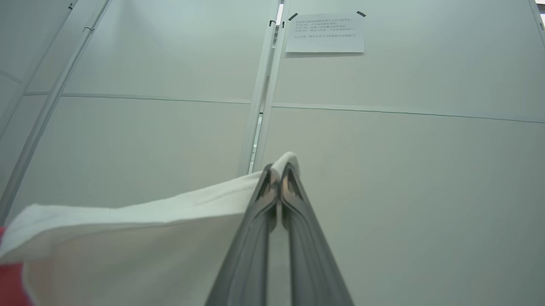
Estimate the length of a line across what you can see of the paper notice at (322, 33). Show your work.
True size ≈ 33.6 cm
Opposite edges: (286, 33), (363, 33)
Apparent size = 363 - 286 = 77 px
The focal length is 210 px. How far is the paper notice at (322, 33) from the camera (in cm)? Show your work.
Distance from the camera = focal length * true size / apparent size = 210 * 33.6 / 77 = 91.6 cm
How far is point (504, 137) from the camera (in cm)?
64.9
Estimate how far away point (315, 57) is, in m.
0.887
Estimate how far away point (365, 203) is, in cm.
66.0
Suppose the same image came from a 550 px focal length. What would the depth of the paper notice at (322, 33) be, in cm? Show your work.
Distance from the camera = focal length * true size / apparent size = 550 * 33.6 / 77 = 240.0 cm
